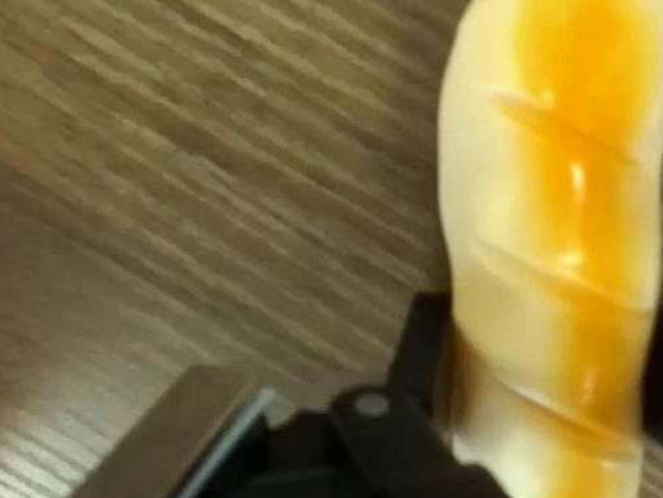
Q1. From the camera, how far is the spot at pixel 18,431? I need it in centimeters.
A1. approximately 18.9 centimeters

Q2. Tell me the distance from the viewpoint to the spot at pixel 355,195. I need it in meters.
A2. approximately 0.162 meters

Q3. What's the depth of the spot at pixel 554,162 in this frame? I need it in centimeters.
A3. approximately 13.5 centimeters

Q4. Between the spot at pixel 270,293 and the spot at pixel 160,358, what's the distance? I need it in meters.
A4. approximately 0.025 meters

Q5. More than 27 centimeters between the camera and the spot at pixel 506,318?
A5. no

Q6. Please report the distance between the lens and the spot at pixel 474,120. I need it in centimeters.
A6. approximately 14.0 centimeters

